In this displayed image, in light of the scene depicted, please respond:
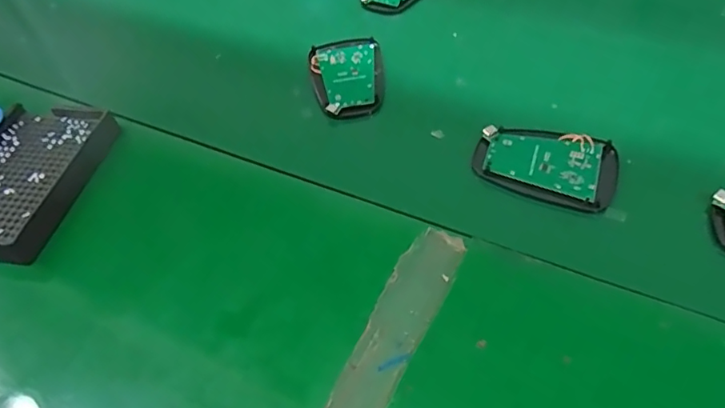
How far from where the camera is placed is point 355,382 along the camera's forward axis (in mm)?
295

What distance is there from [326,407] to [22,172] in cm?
30.9

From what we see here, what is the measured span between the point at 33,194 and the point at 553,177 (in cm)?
37.9

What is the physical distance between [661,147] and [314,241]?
0.257m

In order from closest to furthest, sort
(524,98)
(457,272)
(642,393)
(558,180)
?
(642,393) < (457,272) < (558,180) < (524,98)

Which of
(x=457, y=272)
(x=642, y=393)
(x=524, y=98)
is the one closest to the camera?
(x=642, y=393)

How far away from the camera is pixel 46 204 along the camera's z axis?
378mm

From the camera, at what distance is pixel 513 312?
31.0cm

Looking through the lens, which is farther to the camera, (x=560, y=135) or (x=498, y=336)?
(x=560, y=135)

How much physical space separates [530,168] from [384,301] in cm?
14.6

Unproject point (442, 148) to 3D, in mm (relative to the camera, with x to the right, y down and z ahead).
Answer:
(61, -42, 404)

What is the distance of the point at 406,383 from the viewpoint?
0.292m

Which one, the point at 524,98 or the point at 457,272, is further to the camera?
the point at 524,98

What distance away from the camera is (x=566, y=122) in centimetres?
40.6

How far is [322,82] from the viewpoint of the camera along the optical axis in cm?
46.3

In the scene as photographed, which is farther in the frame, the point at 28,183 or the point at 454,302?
the point at 28,183

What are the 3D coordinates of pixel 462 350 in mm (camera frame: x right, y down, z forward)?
(57, 84, 301)

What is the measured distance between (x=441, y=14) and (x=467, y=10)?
26 mm

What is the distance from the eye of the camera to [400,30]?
1.660 ft

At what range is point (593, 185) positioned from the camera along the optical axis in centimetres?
36.3

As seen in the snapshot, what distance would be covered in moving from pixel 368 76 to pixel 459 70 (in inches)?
3.12

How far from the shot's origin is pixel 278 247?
362 millimetres

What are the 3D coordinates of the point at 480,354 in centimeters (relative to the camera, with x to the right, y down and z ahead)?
(6.7, 8.5, 30.0)
